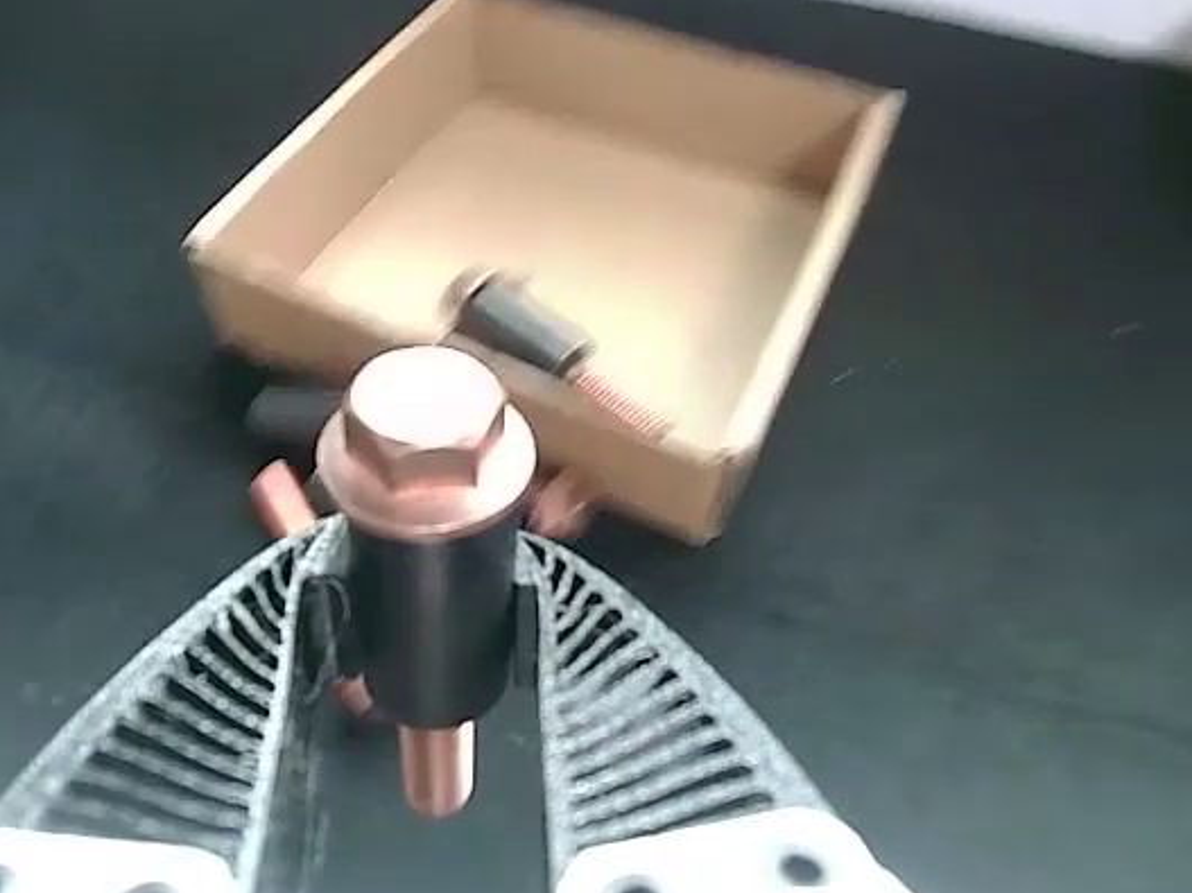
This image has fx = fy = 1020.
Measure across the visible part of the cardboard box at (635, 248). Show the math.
Physical size ≈ 16.7 cm
Edge pixels: (311, 113), (814, 323)
Size in the image = sqrt((814 - 311)^2 + (323 - 113)^2) = 545 px
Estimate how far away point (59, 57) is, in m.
0.426
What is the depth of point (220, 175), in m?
0.375
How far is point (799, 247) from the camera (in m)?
0.342
